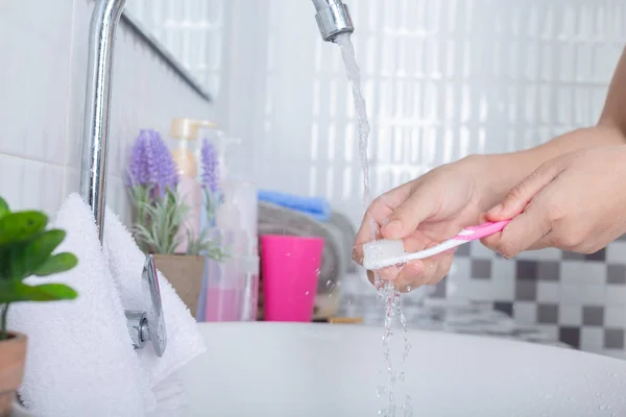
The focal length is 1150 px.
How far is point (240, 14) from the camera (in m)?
1.92
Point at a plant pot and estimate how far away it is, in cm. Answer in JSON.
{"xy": [184, 276], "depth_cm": 114.2}
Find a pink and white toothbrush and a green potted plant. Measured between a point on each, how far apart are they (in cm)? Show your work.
Pink and white toothbrush: at (400, 256), depth ≈ 98.3 cm
Green potted plant: at (170, 215), depth ≈ 117.9 cm
Offset in the image plane ≈ 22.4 cm
Depth offset = 117.9 − 98.3 = 19.6 cm
Total distance = √(offset in the image plane² + depth offset²) = √(22.4² + 19.6²) = 29.8 cm
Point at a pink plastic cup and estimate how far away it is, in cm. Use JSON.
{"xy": [290, 276], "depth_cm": 142.7}
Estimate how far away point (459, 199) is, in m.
1.14
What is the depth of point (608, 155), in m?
1.03
